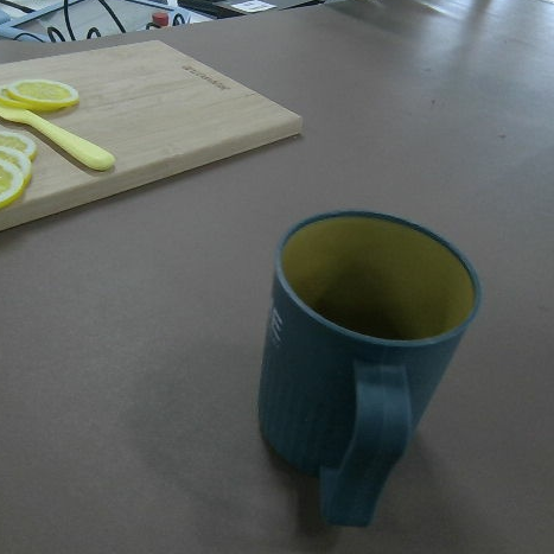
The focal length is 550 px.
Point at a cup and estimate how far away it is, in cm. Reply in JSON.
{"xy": [376, 298], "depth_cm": 26.8}
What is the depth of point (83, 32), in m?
0.894
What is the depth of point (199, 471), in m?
0.246
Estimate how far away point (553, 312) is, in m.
0.361
